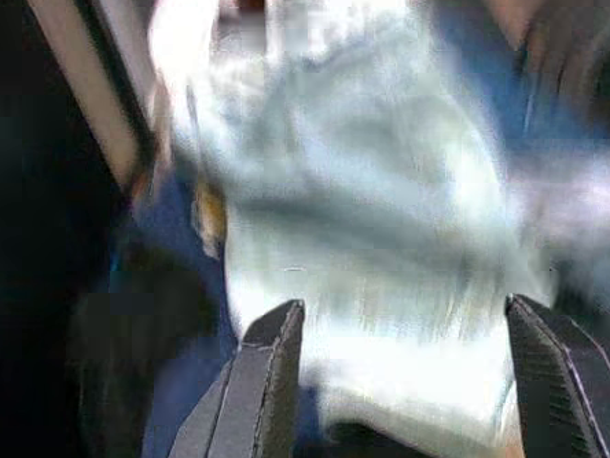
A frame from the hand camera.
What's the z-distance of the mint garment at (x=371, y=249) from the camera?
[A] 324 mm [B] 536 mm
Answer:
A
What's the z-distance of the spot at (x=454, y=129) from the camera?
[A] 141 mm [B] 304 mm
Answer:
B
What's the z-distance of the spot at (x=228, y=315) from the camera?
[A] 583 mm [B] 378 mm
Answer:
B
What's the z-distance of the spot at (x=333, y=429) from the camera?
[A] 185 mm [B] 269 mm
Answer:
B
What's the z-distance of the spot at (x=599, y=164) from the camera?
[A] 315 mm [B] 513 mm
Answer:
A
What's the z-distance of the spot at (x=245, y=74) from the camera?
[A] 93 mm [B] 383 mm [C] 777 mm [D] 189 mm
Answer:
B
